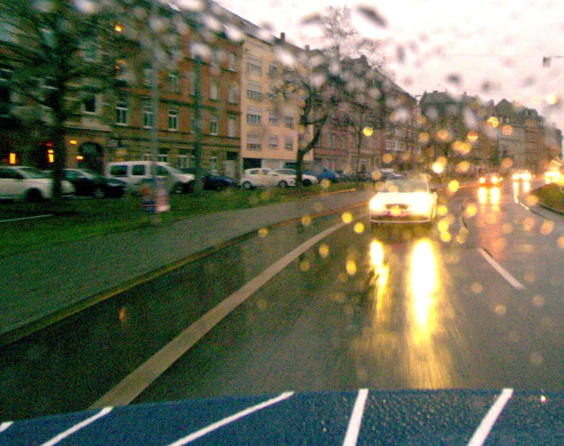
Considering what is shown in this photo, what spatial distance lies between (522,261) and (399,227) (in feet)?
15.9

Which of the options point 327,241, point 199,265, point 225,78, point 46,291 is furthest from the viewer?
point 225,78

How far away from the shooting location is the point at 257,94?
152 feet

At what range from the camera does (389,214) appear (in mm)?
11751

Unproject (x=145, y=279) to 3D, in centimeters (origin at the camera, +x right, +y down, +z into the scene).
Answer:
(-198, 82, 727)

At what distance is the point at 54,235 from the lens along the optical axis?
11396 mm

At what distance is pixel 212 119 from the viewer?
41.6 m

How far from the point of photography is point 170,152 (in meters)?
38.6

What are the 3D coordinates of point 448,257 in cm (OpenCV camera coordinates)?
(328, 68, 797)

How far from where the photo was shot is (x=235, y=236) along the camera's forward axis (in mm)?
10852

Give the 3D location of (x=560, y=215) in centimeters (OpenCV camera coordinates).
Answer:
(930, -17, 1280)

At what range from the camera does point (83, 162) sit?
33104mm

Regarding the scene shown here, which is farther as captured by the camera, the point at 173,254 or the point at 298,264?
the point at 173,254

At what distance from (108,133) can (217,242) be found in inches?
1067

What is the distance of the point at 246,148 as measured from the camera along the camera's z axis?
45.5 m

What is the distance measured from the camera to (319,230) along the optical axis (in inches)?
487

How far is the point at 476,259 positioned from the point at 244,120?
39697mm

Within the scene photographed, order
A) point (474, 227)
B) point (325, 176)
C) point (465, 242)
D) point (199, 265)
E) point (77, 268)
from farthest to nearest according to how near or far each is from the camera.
1. point (325, 176)
2. point (474, 227)
3. point (465, 242)
4. point (199, 265)
5. point (77, 268)

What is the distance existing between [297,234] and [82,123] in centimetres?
2602

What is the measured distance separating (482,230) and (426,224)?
1555mm

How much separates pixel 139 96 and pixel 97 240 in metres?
28.0

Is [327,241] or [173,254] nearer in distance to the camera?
[173,254]

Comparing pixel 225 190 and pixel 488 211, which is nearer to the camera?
pixel 488 211
